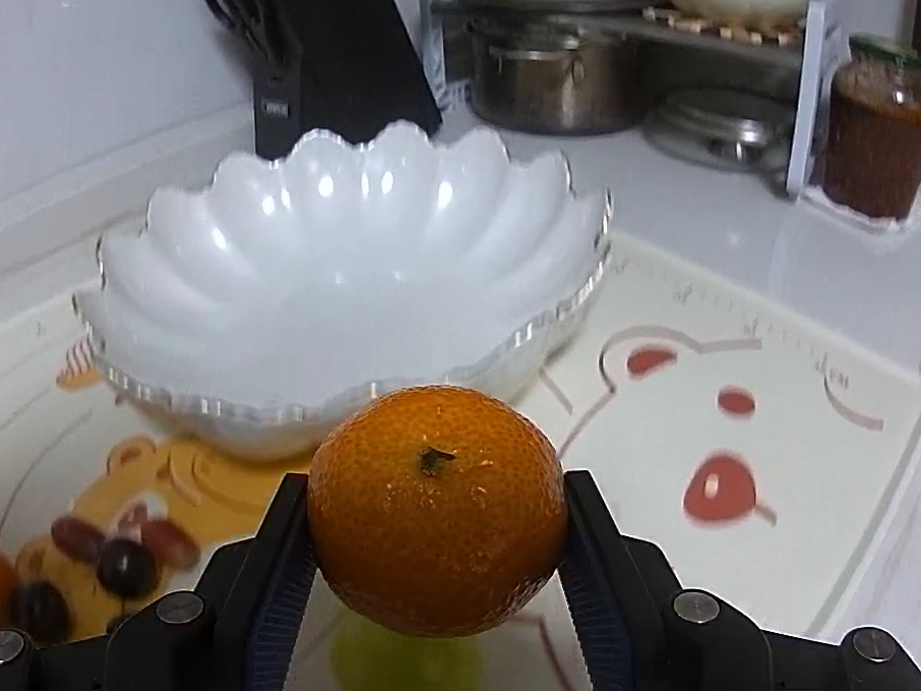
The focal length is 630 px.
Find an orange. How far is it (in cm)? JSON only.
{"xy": [434, 497], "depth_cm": 9.2}
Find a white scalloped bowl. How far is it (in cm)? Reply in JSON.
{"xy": [326, 277], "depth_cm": 39.9}
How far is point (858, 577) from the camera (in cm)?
19.7
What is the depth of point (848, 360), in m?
0.302
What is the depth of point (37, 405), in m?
0.323
